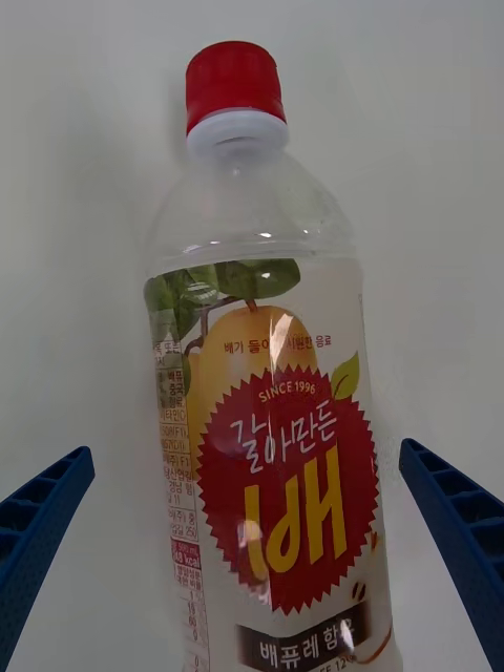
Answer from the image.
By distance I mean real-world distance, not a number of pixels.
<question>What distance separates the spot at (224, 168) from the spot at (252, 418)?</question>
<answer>7 cm</answer>
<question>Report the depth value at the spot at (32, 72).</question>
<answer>16 cm</answer>
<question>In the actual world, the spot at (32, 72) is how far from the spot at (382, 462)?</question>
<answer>20 cm</answer>
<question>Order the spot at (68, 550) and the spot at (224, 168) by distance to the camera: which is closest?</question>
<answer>the spot at (224, 168)</answer>
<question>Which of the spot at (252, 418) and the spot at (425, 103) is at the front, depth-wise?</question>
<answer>the spot at (252, 418)</answer>
